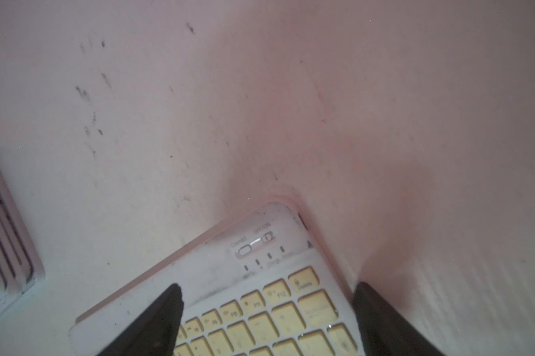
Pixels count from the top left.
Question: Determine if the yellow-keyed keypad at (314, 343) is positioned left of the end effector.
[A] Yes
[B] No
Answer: [B] No

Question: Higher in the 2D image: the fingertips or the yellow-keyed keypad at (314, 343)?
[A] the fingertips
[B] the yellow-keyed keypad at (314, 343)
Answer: [A] the fingertips

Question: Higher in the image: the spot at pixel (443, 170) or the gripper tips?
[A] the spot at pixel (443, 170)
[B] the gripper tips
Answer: [A] the spot at pixel (443, 170)

